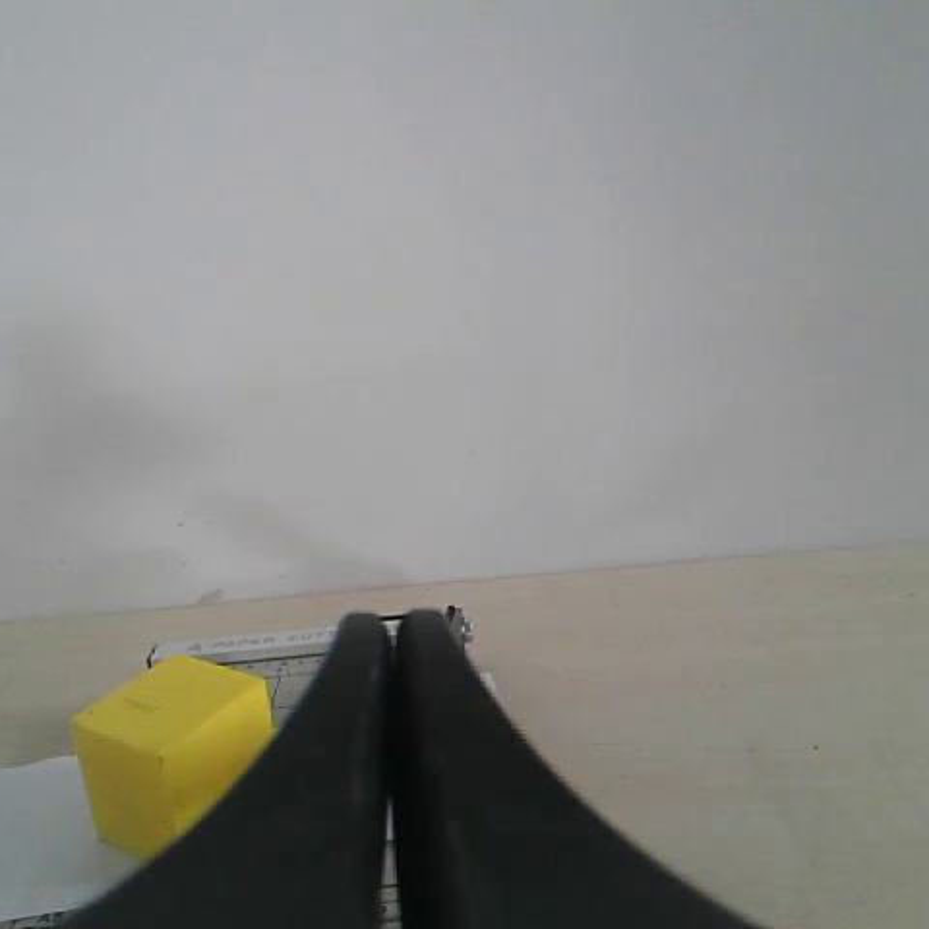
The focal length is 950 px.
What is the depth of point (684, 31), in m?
0.586
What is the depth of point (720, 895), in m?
0.405
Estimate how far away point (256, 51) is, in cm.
61.4
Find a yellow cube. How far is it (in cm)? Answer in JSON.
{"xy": [163, 744], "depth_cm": 39.0}
